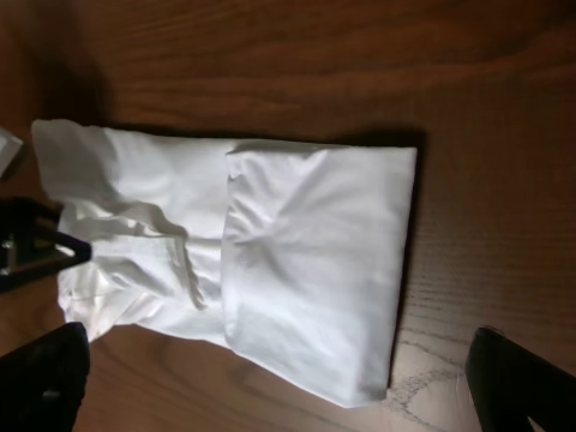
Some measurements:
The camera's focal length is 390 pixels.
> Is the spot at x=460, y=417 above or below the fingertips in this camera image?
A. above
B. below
B. below
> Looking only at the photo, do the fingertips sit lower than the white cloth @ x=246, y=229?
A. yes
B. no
A. yes
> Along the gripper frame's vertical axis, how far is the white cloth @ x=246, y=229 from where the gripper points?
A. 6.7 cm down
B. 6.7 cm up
A. 6.7 cm down
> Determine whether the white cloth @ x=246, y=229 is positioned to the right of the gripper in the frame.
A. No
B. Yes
A. No
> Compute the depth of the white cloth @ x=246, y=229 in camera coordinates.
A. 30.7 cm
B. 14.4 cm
A. 30.7 cm
